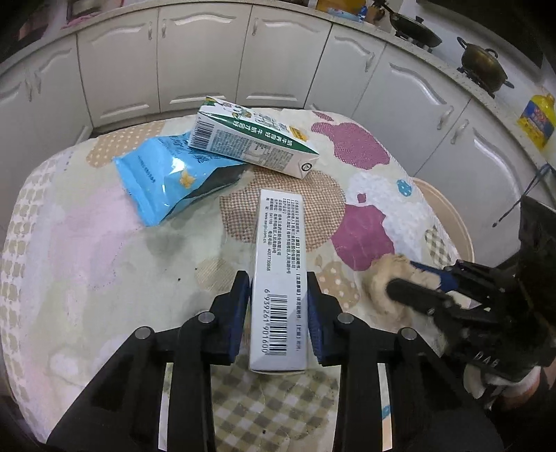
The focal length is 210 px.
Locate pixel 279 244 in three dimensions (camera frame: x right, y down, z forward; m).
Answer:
(0.002, 0.009, 0.115)

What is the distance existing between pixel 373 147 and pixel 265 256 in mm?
290

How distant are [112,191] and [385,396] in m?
0.31

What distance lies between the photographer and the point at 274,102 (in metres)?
1.20

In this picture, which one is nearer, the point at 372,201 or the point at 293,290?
the point at 293,290

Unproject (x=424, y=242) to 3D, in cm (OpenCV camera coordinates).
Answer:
(18.2, 1.8, 21.7)

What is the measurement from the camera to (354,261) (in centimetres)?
18.2

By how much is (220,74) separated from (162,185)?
116.1 cm

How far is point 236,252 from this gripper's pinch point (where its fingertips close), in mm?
47

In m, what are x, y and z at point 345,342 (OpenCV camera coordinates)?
(0.026, 0.042, 0.068)

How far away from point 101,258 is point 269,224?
0.14 metres

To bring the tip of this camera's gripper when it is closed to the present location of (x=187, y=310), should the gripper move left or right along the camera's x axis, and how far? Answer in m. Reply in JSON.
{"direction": "left", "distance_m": 0.061}

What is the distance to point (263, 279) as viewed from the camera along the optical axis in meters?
0.10

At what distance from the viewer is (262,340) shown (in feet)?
0.28

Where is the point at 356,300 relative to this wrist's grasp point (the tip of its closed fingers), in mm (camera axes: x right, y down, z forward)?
(68, 26, 31)

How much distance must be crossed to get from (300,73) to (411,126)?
792 millimetres

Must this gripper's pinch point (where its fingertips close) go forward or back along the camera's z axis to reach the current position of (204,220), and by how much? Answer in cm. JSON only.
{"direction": "forward", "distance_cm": 4.1}

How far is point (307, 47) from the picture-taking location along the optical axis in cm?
89.4

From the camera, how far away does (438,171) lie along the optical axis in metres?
0.56

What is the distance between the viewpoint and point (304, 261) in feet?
0.37

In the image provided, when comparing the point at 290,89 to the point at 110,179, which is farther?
the point at 290,89

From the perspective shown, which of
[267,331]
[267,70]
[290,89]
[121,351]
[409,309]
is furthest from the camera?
[290,89]

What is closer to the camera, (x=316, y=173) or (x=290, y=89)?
(x=316, y=173)

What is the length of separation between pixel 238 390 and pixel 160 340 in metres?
0.08

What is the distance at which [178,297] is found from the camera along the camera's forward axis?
0.443 feet

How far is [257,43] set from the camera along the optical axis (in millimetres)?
818

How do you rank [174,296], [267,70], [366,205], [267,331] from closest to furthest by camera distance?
[267,331] < [174,296] < [366,205] < [267,70]
